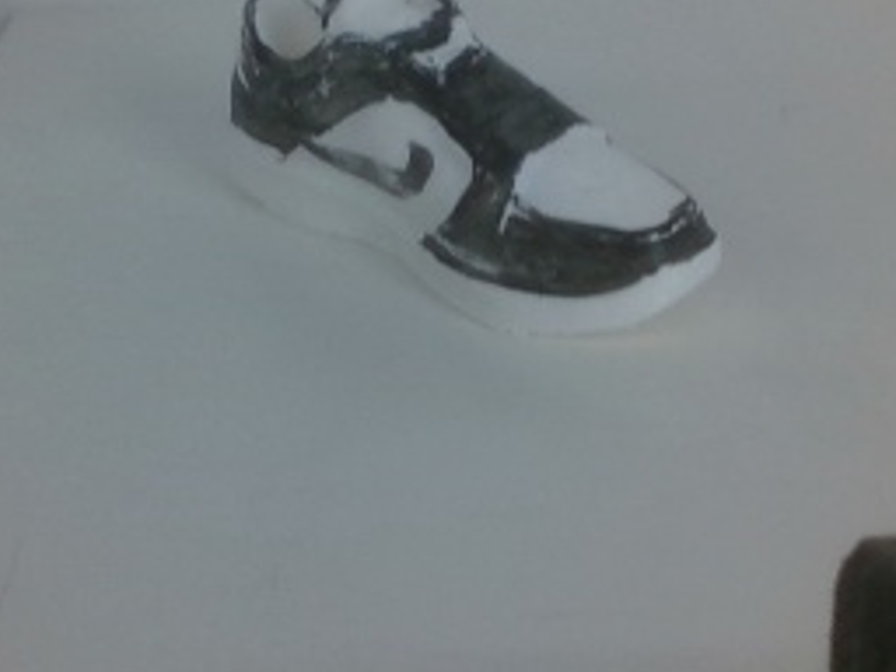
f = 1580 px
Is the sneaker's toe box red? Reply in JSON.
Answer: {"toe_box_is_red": false, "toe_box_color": "white"}
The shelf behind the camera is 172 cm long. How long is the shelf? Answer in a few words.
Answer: 172 cm long
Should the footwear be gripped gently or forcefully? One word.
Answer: Gently
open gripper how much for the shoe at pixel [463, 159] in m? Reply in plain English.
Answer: Just about 0.063 m.
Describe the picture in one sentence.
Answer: A black and white sneaker rests on a plain grayish surface, with part of a dark object at the lower right edge.
